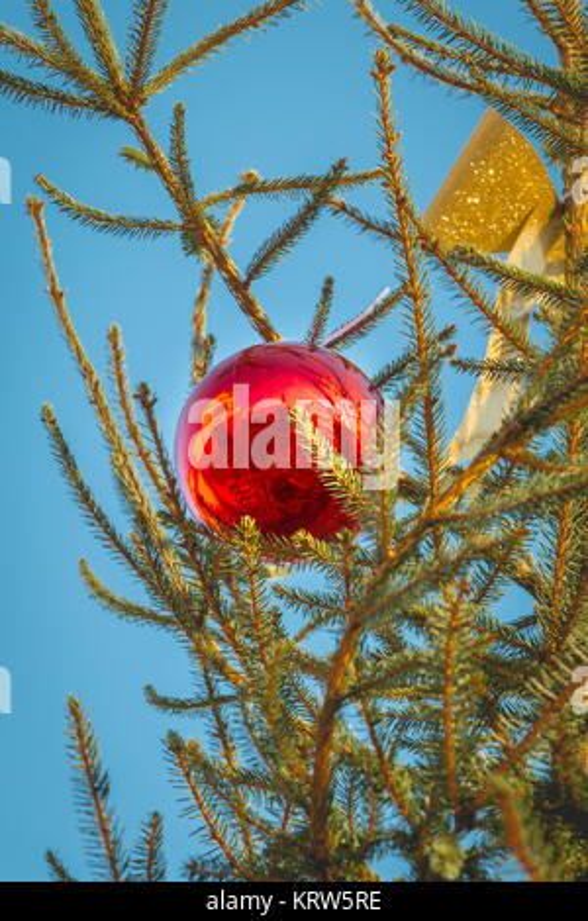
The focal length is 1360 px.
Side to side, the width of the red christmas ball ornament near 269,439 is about 98 millimetres.
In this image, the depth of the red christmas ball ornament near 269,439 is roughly 605 millimetres.
